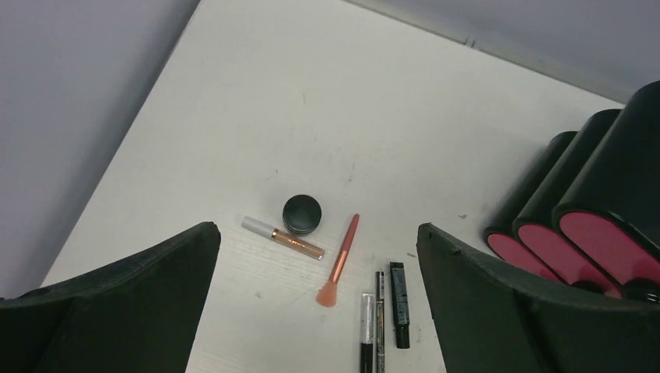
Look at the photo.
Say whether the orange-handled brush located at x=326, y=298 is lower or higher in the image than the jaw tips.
lower
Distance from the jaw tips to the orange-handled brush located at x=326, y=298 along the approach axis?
around 7.1 centimetres
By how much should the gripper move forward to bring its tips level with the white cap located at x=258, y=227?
around 14.2 centimetres
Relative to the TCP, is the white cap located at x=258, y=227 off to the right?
nope
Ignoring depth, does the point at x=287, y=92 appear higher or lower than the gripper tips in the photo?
higher
